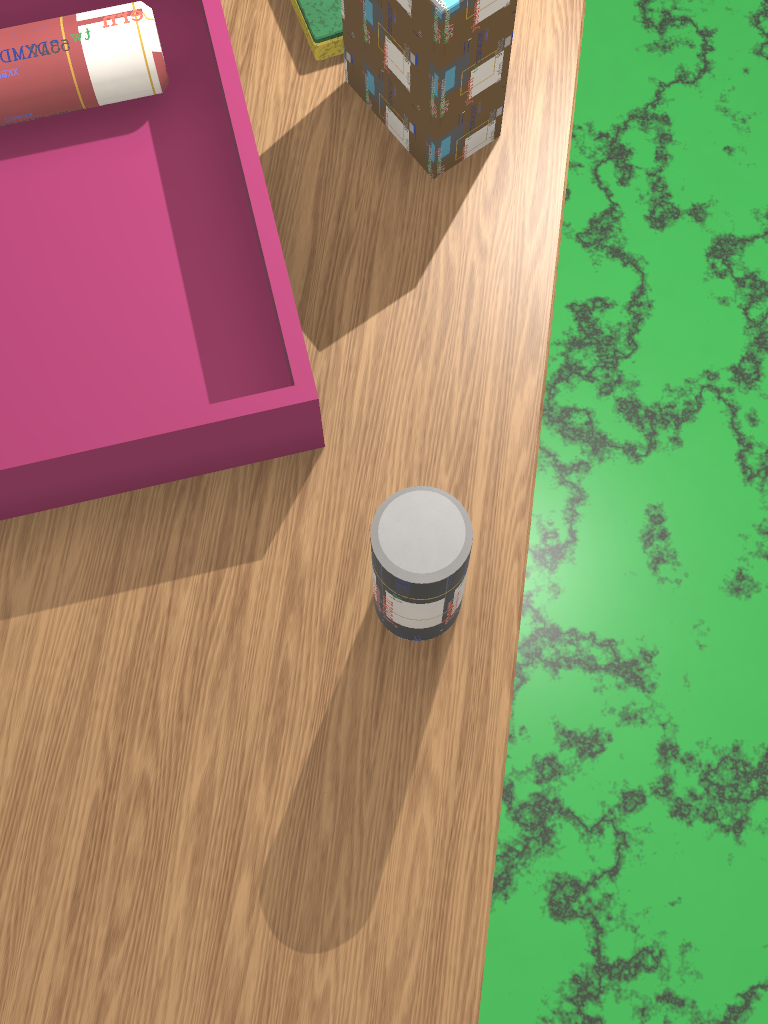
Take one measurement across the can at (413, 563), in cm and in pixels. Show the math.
Physical span ≈ 5.0 cm
Opposite edges: (372, 563), (468, 563)
Span in the image = 468 - 372 = 96 px
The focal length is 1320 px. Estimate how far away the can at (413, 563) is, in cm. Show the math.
Depth = focal length × physical span / span in the image = 1320 × 5.0 / 96 = 68.8 cm
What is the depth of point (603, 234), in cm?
175.7
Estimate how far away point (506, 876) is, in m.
1.489
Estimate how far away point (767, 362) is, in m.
1.694
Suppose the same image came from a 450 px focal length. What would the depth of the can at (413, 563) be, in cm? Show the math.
Depth = focal length × physical span / span in the image = 450 × 5.0 / 96 = 23.4 cm
